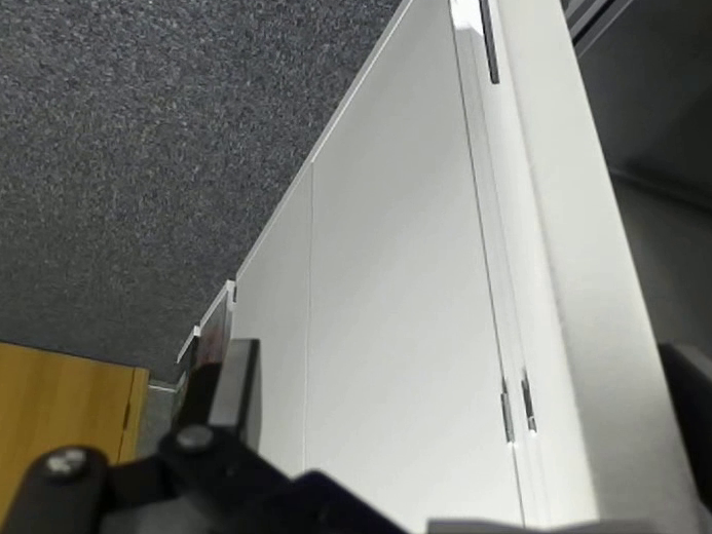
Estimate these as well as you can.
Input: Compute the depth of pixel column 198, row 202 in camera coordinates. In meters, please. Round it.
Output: 2.1 m
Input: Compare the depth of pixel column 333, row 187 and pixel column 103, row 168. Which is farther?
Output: Pixel column 103, row 168
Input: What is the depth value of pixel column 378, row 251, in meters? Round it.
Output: 1.3 m
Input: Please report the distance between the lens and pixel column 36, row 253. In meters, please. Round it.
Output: 2.3 m
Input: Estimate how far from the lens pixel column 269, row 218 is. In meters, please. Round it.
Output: 2.1 m
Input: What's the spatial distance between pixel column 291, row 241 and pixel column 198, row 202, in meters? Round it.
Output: 0.4 m
